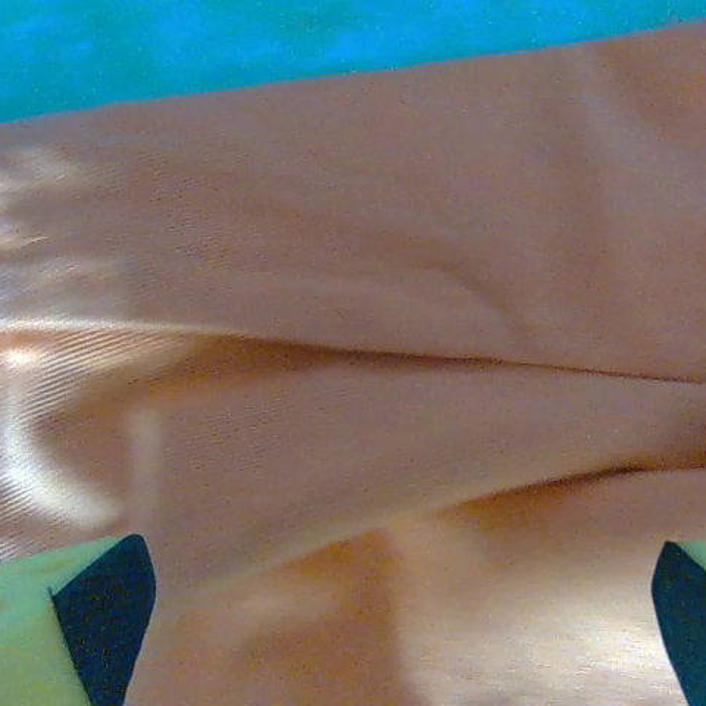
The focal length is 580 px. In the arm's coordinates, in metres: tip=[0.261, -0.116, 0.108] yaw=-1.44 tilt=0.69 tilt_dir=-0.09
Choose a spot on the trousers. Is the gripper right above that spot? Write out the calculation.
Trousers: pixel (412, 369)
Going straight down, the gripper lands at: (359, 493)
Error right in the picture ≈ 0.018 m
Error up in the picture ≈ 0.039 m
Picture right, in the arm's axes = (cos(yaw), sin(yaw)) = (cos(-1.44), sin(-1.44)) = (0.130, -0.991)
Picture up, in the arm's axes = (-sin(yaw), cos(yaw)) = (0.991, 0.130)
Move = error right × picture right + error up × picture up = 0.018 × (0.130, -0.991) + 0.039 × (0.991, 0.130) = (0.041, -0.013) m
Goal = tip + move = (0.261, -0.116) + (0.041, -0.013) = (0.302, -0.129) m
Length of the move = √(0.041² + (-0.013)²) = 0.043 m
Lined up (within 0.02 m)? 0.043 ≥ 0.02, so no
